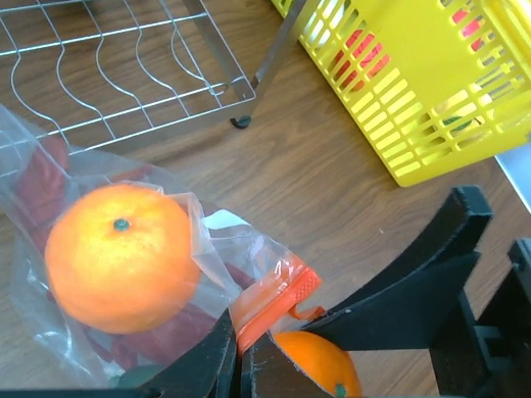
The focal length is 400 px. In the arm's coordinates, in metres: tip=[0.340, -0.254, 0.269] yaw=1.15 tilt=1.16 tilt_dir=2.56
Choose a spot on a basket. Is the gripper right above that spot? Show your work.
Basket: pixel (424, 122)
Spot straight below the gripper: (244, 313)
Gap right in the image ≈ 0.253 m
Gap up in the image ≈ 0.241 m
Image right, in the arm's axes = (cos(yaw), sin(yaw)) = (cos(1.15), sin(1.15)) = (0.408, 0.913)
Image up, in the arm's axes = (-sin(yaw), cos(yaw)) = (-0.913, 0.408)
Move = gap right × image right + gap up × image up = 0.253 × (0.408, 0.913) + 0.241 × (-0.913, 0.408) = (-0.117, 0.329) m
New position = tip + move = (0.340, -0.254) + (-0.117, 0.329) = (0.223, 0.075) m
Length of the move = √((-0.117)² + 0.329²) = 0.349 m
Lined up (within 0.02 m)? 0.349 ≥ 0.02, so no
